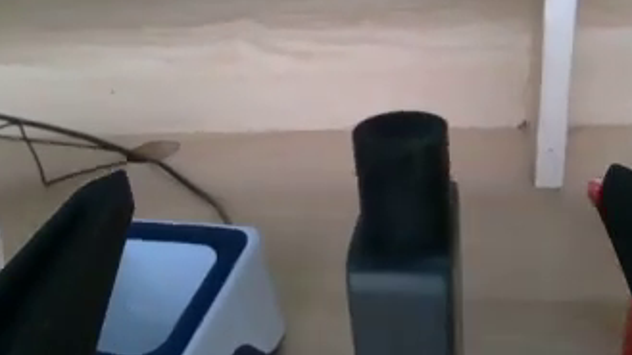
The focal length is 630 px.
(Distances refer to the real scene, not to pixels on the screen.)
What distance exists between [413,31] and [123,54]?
26.1 centimetres

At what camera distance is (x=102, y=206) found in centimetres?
11.3

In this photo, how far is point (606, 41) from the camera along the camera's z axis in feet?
1.54

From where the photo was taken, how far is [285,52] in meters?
0.54

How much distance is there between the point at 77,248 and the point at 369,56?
44.6cm

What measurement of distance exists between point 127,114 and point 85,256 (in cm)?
52.8

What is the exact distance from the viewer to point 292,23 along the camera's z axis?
1.724 feet

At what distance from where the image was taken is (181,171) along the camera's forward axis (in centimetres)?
54.7

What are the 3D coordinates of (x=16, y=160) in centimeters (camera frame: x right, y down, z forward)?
(-28.7, -1.6, 60.6)

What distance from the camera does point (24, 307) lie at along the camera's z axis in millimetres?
88

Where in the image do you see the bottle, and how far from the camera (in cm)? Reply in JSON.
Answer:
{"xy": [406, 321], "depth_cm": 21.5}

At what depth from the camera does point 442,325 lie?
0.21 metres

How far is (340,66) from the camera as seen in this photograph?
1.751 feet

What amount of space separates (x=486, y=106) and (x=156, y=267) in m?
0.33

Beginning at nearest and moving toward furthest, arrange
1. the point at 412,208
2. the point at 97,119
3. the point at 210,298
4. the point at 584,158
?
the point at 412,208 < the point at 210,298 < the point at 584,158 < the point at 97,119

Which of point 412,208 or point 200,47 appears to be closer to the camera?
point 412,208

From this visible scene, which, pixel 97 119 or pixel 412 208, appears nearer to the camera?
pixel 412 208

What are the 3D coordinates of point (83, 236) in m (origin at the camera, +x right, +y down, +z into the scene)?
(-0.038, 0.010, 0.104)
